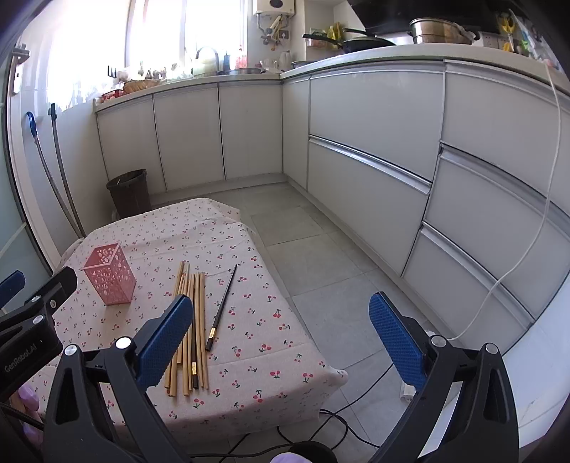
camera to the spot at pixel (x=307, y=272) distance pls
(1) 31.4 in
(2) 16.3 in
1
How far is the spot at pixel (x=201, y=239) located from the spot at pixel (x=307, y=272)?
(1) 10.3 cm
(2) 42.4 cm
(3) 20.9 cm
2
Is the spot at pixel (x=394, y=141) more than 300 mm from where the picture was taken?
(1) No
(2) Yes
2
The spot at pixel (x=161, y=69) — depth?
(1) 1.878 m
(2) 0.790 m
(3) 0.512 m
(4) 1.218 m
4
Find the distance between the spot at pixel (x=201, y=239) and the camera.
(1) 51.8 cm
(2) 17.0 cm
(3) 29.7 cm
1
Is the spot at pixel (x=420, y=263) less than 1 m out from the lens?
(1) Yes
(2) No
1
